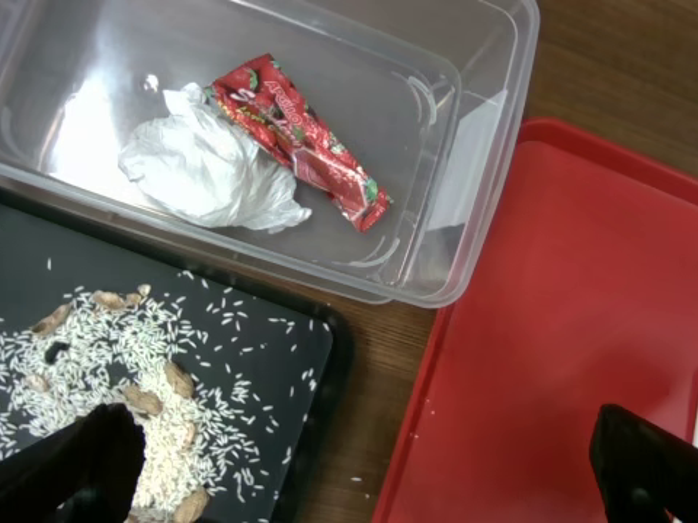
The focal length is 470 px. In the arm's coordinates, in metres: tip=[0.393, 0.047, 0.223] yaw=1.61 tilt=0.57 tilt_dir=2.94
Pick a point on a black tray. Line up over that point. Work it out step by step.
Black tray: at (316, 342)
Going straight down, the gripper lands at: (313, 343)
Offset right in the image ≈ 0.002 m
Offset up in the image ≈ 0.001 m
Image right, in the arm's axes = (cos(yaw), sin(yaw)) = (cos(1.61), sin(1.61)) = (-0.039, 0.999)
Image up, in the arm's axes = (-sin(yaw), cos(yaw)) = (-0.999, -0.039)
Move = offset right × image right + offset up × image up = 0.002 × (-0.039, 0.999) + 0.001 × (-0.999, -0.039) = (-0.001, 0.002) m
Target = tip + move = (0.393, 0.047) + (-0.001, 0.002) = (0.392, 0.049) m
Distance to move = √((-0.001)² + 0.002²) = 0.002 m
Lined up to begin with (within 0.02 m)? 0.002 < 0.02, so yes
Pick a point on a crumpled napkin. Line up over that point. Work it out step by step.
Crumpled napkin: at (215, 173)
Going straight down, the gripper lands at: (313, 343)
Offset right in the image ≈ -0.061 m
Offset up in the image ≈ 0.102 m
Image right, in the arm's axes = (cos(yaw), sin(yaw)) = (cos(1.61), sin(1.61)) = (-0.039, 0.999)
Image up, in the arm's axes = (-sin(yaw), cos(yaw)) = (-0.999, -0.039)
Move = offset right × image right + offset up × image up = -0.061 × (-0.039, 0.999) + 0.102 × (-0.999, -0.039) = (-0.100, -0.065) m
Target = tip + move = (0.393, 0.047) + (-0.100, -0.065) = (0.293, -0.018) m
Distance to move = √((-0.100)² + (-0.065)²) = 0.119 m
Lined up to begin with (within 0.02 m)? 0.119 ≥ 0.02, so no
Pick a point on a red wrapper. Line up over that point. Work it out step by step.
Red wrapper: at (301, 138)
Going straight down, the gripper lands at: (313, 343)
Offset right in the image ≈ -0.012 m
Offset up in the image ≈ 0.138 m
Image right, in the arm's axes = (cos(yaw), sin(yaw)) = (cos(1.61), sin(1.61)) = (-0.039, 0.999)
Image up, in the arm's axes = (-sin(yaw), cos(yaw)) = (-0.999, -0.039)
Move = offset right × image right + offset up × image up = -0.012 × (-0.039, 0.999) + 0.138 × (-0.999, -0.039) = (-0.137, -0.017) m
Target = tip + move = (0.393, 0.047) + (-0.137, -0.017) = (0.256, 0.030) m
Distance to move = √((-0.137)² + (-0.017)²) = 0.138 m
Lined up to begin with (within 0.02 m)? 0.138 ≥ 0.02, so no
